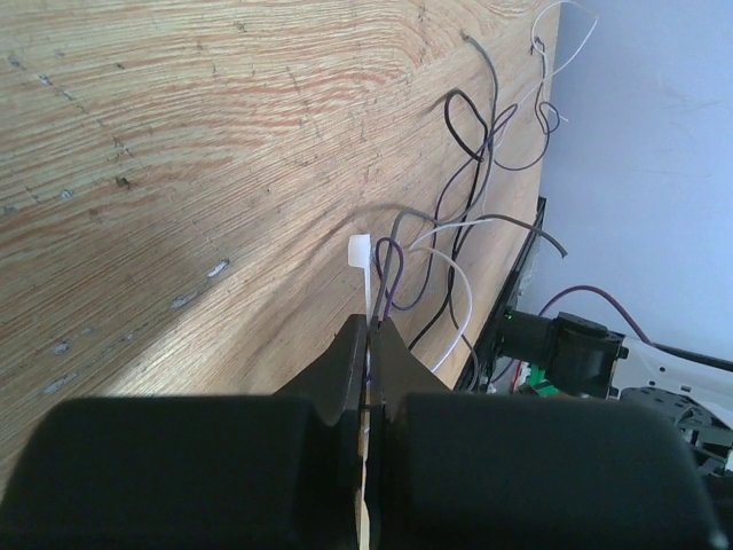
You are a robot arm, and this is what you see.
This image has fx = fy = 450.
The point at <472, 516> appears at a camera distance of 0.029 m.
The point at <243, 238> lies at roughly 0.152 m from the camera.
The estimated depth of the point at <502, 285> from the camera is 0.614 m.
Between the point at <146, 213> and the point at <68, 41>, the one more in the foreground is the point at <68, 41>.
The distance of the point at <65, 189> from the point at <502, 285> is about 0.575 m.
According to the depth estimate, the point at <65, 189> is 0.098 m from the camera.
